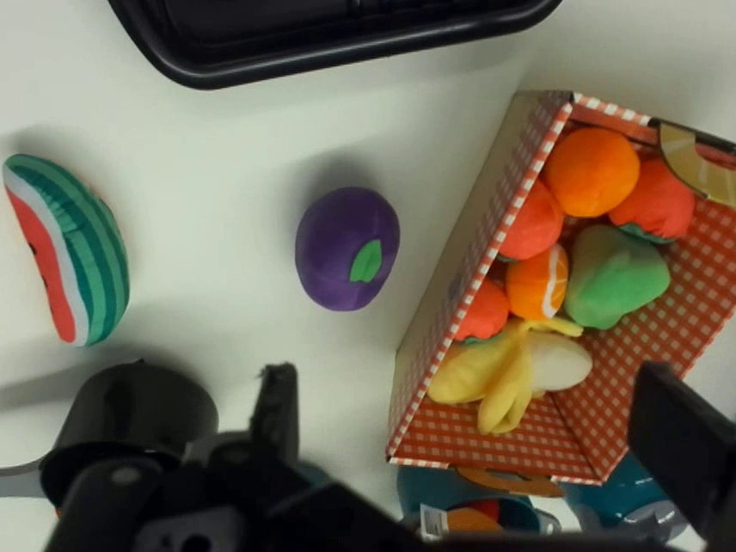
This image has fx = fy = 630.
What width must the gripper clear to close on the purple toy seen at <341, 249>? Answer: 6.3 centimeters
I'm about to grab the watermelon slice seen at <76, 249>. How wide is it? Answer: 5.1 centimeters
Length of the watermelon slice seen at <76, 249>? Answer: 11.7 centimeters
I need the actual distance from the purple toy seen at <341, 249> to the watermelon slice seen at <76, 249>, not the on-screen one. Answer: 15.7 centimeters
